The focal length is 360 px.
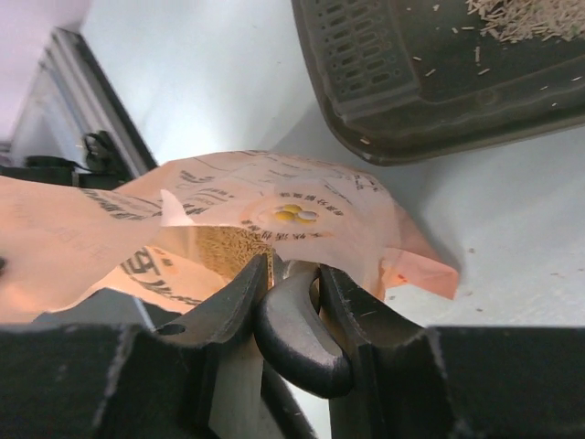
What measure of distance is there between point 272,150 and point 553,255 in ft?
0.876

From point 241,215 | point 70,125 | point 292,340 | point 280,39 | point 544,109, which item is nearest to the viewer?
point 292,340

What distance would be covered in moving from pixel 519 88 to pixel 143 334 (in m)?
0.221

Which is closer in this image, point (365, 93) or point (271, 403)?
point (365, 93)

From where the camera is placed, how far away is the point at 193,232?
0.201 metres

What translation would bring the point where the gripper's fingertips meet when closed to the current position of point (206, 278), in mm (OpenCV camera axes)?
(-51, 16, 58)

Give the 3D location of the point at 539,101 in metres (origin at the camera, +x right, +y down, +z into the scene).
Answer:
(0.133, -0.066, 0.194)

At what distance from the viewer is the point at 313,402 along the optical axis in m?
0.388

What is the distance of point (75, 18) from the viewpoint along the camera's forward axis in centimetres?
57.1

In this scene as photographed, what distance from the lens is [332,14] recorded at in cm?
25.6

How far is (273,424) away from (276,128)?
0.340 metres

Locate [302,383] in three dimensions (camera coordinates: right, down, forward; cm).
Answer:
(0.1, 3.7, 8.2)

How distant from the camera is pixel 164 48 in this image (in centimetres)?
45.5

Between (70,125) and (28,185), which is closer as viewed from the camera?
(28,185)

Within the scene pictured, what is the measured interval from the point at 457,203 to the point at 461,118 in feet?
0.330

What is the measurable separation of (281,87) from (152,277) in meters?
0.248

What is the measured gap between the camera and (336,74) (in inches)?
10.09

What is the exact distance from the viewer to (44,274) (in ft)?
0.434

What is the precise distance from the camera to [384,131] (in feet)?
0.770

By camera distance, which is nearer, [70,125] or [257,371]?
[257,371]

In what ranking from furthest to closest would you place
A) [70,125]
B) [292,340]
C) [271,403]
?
[70,125], [271,403], [292,340]

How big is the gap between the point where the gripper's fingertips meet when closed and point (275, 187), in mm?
46

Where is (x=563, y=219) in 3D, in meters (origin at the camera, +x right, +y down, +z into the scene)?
(0.194, -0.002, 0.256)

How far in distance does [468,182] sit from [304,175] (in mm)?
161

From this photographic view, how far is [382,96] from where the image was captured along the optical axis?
0.784 ft

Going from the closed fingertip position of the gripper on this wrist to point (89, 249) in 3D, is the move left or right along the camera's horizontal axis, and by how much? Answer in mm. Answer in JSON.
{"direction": "left", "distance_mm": 83}

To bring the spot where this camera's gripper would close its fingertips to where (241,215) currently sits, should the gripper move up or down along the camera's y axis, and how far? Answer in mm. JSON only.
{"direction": "up", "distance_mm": 20}
